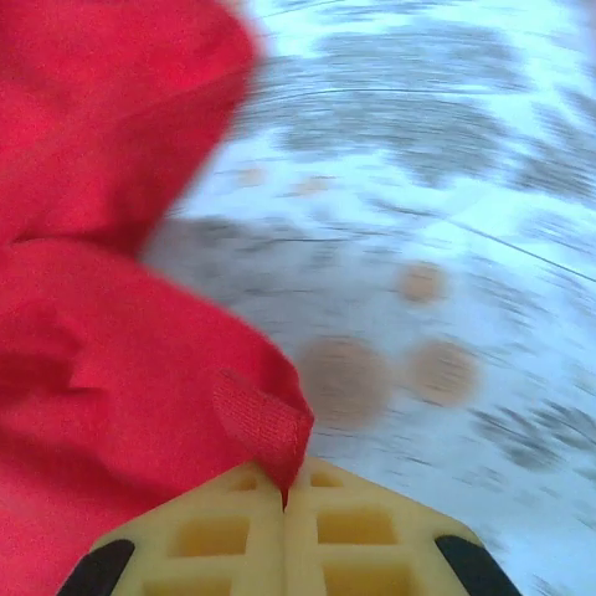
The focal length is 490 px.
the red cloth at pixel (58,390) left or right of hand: left
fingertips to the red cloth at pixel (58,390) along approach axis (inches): 3.6
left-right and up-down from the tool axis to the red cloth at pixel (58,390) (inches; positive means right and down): -3.5, 1.7
